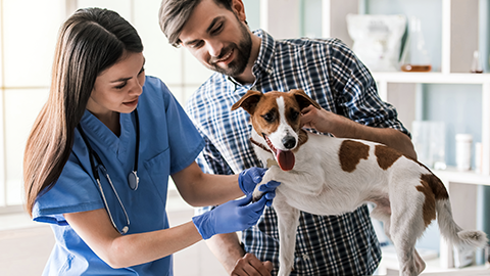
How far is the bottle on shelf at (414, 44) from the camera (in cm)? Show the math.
Opposite edges: (414, 16), (414, 71)
True span ≈ 31.7 cm
Apparent span = 71 - 16 = 55 px
Focal length ≈ 430 px
Depth = focal length × true span / apparent span = 430 × 31.7 / 55 = 247.8 cm
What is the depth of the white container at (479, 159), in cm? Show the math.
Opposite edges: (478, 142), (478, 173)
True span ≈ 16.3 cm
Apparent span = 173 - 142 = 31 px
Depth = focal length × true span / apparent span = 430 × 16.3 / 31 = 226.1 cm
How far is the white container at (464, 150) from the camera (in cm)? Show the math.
Opposite edges: (463, 133), (463, 171)
True span ≈ 20.4 cm
Apparent span = 171 - 133 = 38 px
Depth = focal length × true span / apparent span = 430 × 20.4 / 38 = 230.8 cm
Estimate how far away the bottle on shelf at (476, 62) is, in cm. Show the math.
Opposite edges: (477, 50), (476, 72)
True span ≈ 11.6 cm
Apparent span = √((477 - 476)² + (72 - 50)²) = 22 px
Depth = focal length × true span / apparent span = 430 × 11.6 / 22 = 226.7 cm
